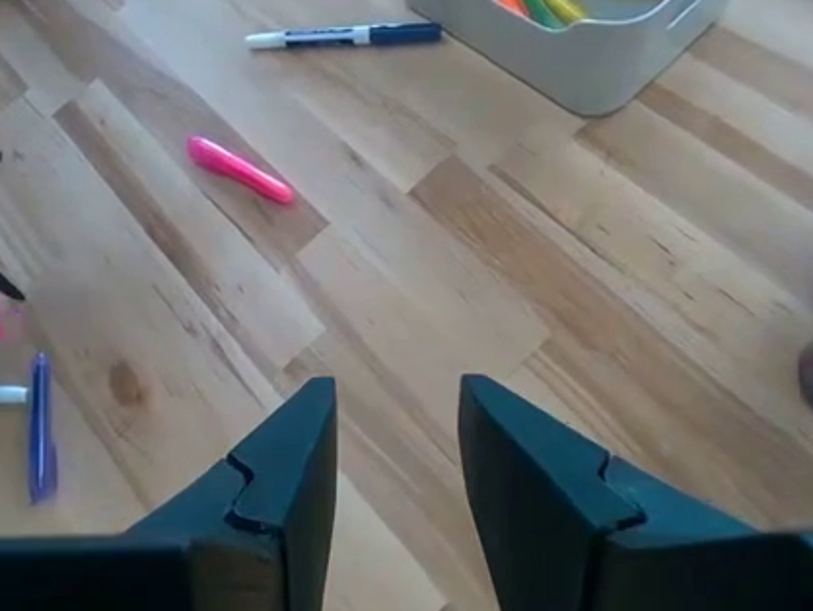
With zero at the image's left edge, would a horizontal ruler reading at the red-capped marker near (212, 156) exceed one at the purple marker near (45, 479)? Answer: yes
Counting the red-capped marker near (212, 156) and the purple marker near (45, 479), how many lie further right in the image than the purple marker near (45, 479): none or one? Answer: one
